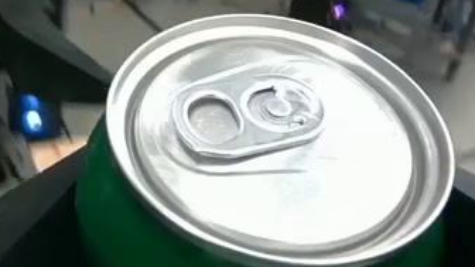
Query: What's the spacing between the jaw tips and the green Sprite can at [265, 185]?
Options: 0.9 inches | 0.5 inches | 1.6 inches | 2.9 inches
Result: 1.6 inches
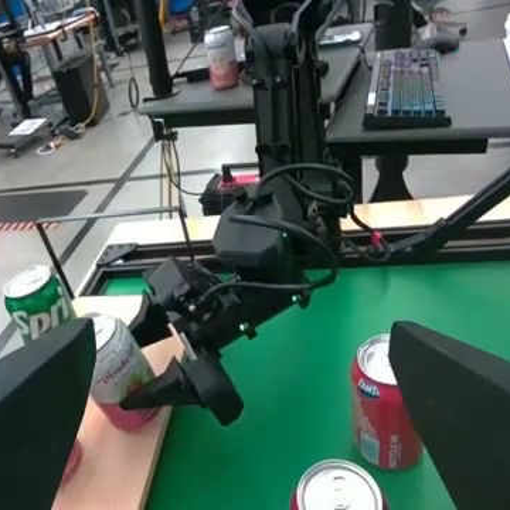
Query: What's the spacing between the jaw tips and the red can at [386, 437]?
Options: 39.9 inches | 68.2 inches | 13.6 inches | 23.3 inches
Result: 13.6 inches
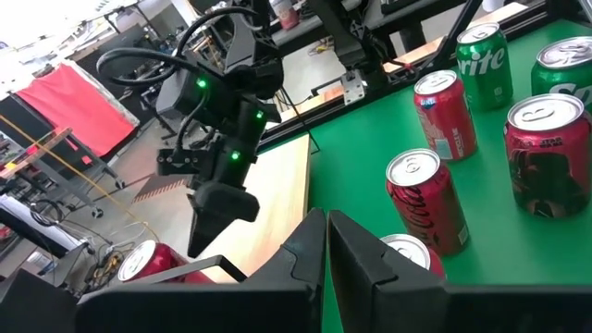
Query: What's the spacing between the jaw tips and the red cola can at [548, 125]?
Options: 20.0 inches | 5.5 inches | 10.4 inches
Result: 10.4 inches
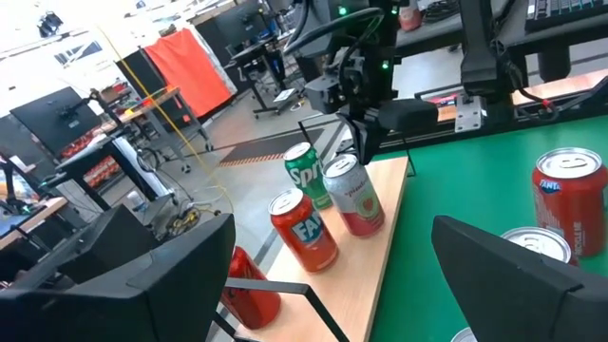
Query: What's the spacing between the jaw tips and the red can at [571, 174]?
Options: 3.5 inches | 13.2 inches | 6.8 inches | 25.5 inches
Result: 13.2 inches
